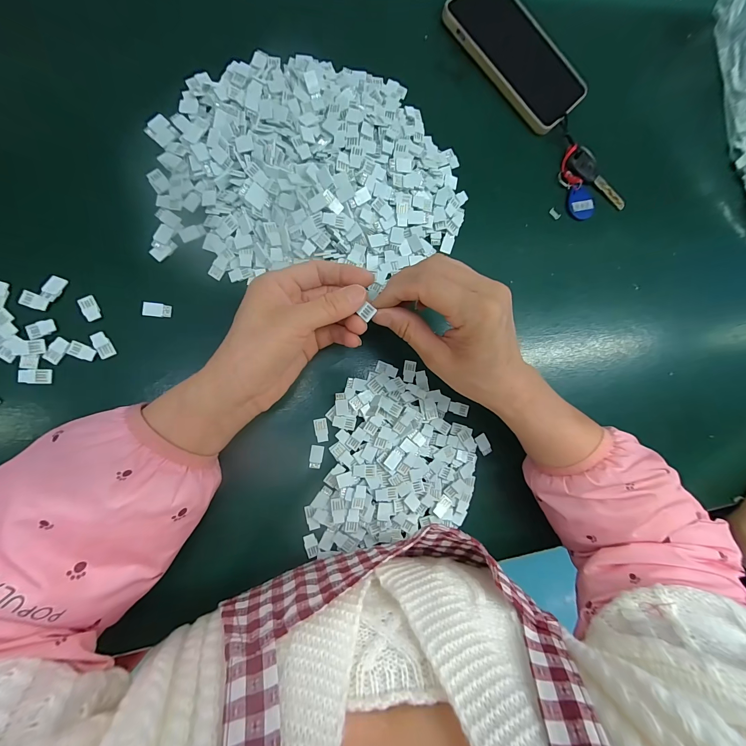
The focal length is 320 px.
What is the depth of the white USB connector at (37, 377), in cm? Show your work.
Edge pixels: (17, 376), (52, 376)
Physical size ≈ 2.8 cm
Size in the image = 52 - 17 = 35 px
Depth = focal length × physical size / size in the image = 320 × 2.8 / 35 = 25.6 cm
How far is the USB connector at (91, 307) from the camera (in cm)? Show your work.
Edge pixels: (84, 296), (95, 321)
Physical size ≈ 2.2 cm
Size in the image = √((95 - 84)² + (321 - 296)²) = 27 px
Depth = focal length × physical size / size in the image = 320 × 2.2 / 27 = 26.1 cm
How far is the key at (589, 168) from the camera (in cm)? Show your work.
Edge pixels: (569, 158), (625, 206)
Physical size ≈ 8.1 cm
Size in the image = √((625 - 569)² + (206 - 158)²) = 74 px
Depth = focal length × physical size / size in the image = 320 × 8.1 / 74 = 35.0 cm
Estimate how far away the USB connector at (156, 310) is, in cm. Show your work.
Edge pixels: (141, 308), (172, 311)
Physical size ≈ 2.6 cm
Size in the image = √((172 - 141)² + (311 - 308)²) = 31 px
Depth = focal length × physical size / size in the image = 320 × 2.6 / 31 = 26.8 cm
